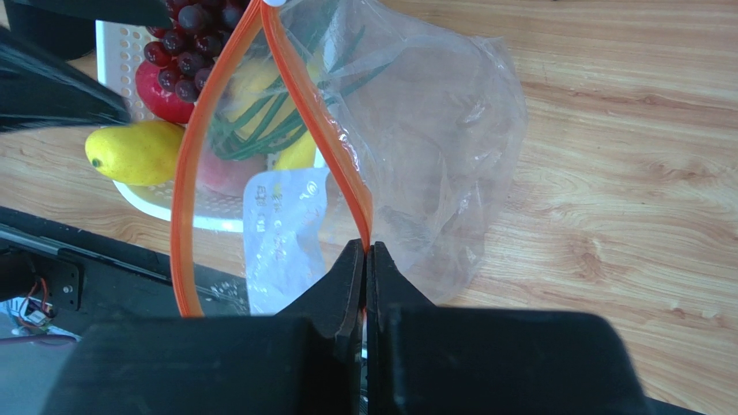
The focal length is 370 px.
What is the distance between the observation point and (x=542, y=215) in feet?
1.126

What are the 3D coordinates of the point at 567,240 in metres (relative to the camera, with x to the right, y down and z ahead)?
(0.187, 0.032, 0.340)

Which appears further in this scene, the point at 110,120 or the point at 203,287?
the point at 203,287

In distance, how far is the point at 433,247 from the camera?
359 millimetres

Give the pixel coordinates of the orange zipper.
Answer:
(194, 172)

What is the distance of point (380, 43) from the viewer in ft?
1.115

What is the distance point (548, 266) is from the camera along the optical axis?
347mm

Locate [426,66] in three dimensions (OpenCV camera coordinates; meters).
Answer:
(0.058, -0.129, 0.343)

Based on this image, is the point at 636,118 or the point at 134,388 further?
the point at 636,118

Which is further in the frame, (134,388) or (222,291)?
(222,291)

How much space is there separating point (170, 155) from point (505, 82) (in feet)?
1.051

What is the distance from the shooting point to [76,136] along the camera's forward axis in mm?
491

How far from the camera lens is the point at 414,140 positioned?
35.3 centimetres

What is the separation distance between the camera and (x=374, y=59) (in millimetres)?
339

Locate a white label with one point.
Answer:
(281,233)

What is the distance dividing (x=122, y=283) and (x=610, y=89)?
0.604m

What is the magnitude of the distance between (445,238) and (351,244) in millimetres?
236

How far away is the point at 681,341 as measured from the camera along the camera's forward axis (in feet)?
1.063

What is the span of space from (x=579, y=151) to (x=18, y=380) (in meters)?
0.840
